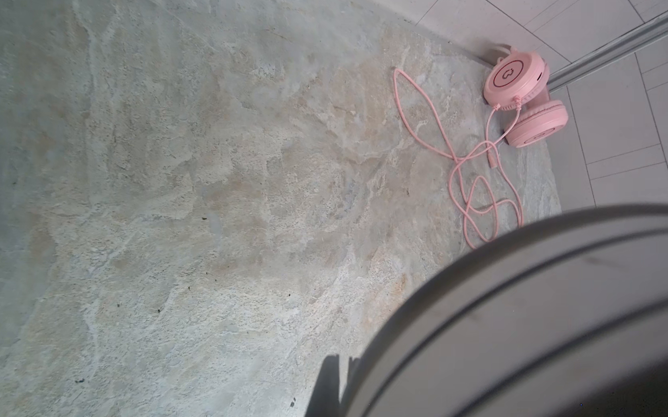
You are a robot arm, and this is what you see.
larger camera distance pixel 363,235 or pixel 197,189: Pixel 363,235.
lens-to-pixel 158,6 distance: 263 millimeters.
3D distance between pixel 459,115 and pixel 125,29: 481 millimeters.
